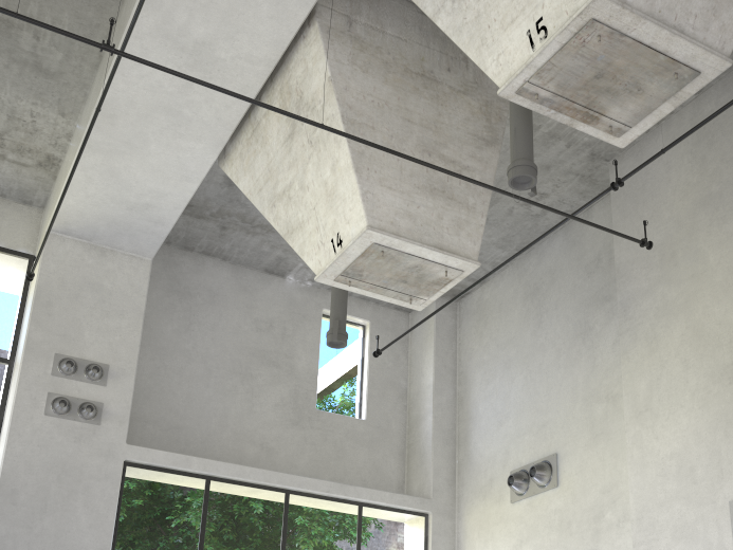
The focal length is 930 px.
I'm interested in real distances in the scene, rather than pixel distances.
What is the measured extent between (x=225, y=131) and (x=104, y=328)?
346cm

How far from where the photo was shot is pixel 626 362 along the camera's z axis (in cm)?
1052

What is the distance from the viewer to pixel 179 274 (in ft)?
46.3

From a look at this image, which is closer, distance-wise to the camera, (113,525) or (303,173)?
(303,173)

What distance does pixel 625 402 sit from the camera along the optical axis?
10341mm

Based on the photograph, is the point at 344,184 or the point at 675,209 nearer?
the point at 344,184

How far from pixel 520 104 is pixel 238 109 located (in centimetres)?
410

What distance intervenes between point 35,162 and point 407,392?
6.53 meters

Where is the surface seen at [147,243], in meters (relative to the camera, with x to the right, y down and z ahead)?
(-2.93, -0.40, 12.75)

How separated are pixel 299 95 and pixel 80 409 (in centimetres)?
504

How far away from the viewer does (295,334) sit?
48.0ft

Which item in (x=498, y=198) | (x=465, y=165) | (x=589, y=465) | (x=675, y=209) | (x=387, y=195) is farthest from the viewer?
(x=498, y=198)

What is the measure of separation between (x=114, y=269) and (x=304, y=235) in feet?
14.3

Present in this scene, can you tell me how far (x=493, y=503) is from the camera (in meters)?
12.9

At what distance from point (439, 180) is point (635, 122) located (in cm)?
234

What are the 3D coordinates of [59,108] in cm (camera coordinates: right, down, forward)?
(-364, -195, 1158)

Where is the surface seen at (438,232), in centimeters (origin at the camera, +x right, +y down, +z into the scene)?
(67, -39, 872)

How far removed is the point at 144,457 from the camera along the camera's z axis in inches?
466

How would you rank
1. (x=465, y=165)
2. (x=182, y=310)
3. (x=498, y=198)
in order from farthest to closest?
(x=182, y=310)
(x=498, y=198)
(x=465, y=165)

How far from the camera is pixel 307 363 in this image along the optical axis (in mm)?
14499

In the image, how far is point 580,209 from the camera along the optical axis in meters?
9.72

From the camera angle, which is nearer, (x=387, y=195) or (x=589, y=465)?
(x=387, y=195)

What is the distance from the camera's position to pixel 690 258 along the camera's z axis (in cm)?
1009
